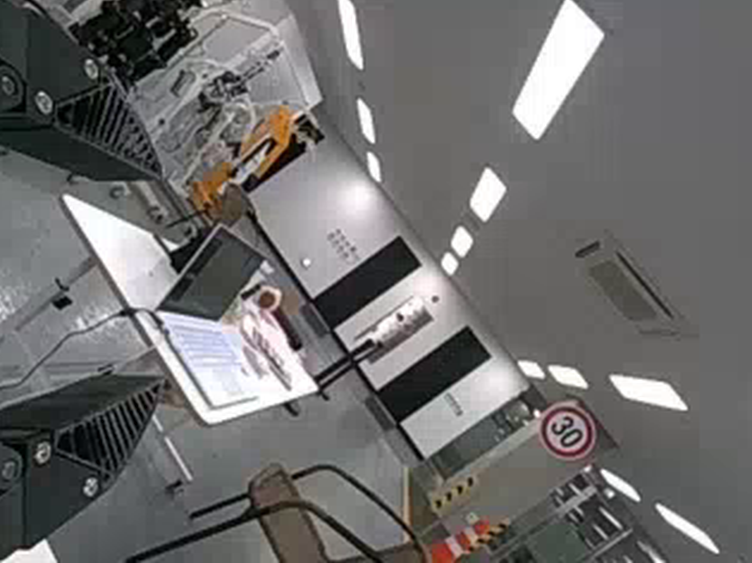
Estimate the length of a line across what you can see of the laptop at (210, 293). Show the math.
Physical size ≈ 35.1 cm
Edge pixels: (205, 396), (214, 229)
Apparent size = sqrt((214 - 205)^2 + (396 - 229)^2) = 167 px
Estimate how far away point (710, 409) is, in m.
3.951
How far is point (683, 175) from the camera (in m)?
2.640
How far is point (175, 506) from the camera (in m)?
2.034
